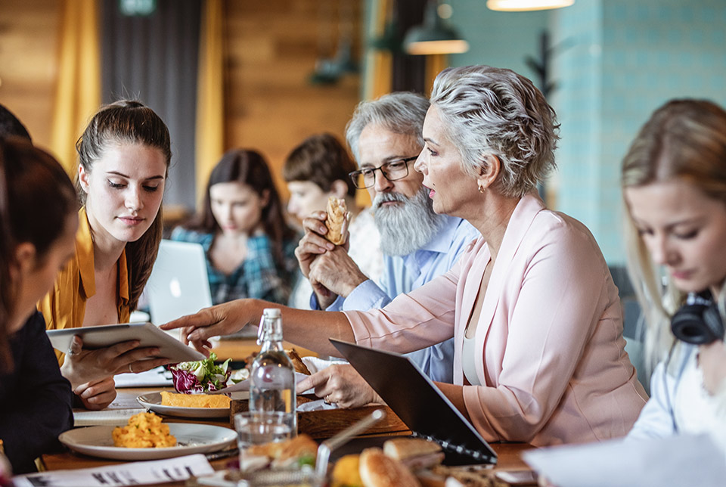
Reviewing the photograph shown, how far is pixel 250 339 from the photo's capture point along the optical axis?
2879 mm

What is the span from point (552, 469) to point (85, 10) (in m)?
7.75

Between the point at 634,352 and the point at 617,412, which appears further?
the point at 634,352

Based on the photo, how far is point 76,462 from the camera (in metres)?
1.32

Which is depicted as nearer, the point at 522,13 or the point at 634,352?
the point at 634,352

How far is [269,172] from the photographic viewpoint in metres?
4.33

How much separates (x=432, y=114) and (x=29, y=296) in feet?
3.57

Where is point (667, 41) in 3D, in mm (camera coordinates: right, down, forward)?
(2142, -1418, 5422)

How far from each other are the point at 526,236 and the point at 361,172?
98 centimetres

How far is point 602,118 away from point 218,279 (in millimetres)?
2997

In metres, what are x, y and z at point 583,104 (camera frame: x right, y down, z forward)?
(1.63, -1.02, 5.68)

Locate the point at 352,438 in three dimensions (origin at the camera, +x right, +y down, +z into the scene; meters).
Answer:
(-0.02, 0.37, 1.46)

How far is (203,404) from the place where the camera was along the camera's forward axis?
1.64m

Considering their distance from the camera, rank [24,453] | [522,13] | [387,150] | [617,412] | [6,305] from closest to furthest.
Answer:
[6,305] → [24,453] → [617,412] → [387,150] → [522,13]

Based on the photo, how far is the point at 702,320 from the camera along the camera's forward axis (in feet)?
3.64

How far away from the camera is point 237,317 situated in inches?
75.1

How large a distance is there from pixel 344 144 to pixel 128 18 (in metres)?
2.58

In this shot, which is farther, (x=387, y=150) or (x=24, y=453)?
(x=387, y=150)

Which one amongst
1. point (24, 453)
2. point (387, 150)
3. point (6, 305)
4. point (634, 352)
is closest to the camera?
point (6, 305)

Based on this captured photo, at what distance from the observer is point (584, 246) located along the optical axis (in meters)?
1.66

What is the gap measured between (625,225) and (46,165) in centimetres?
90

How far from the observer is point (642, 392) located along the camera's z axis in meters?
1.71

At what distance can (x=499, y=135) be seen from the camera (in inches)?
70.5
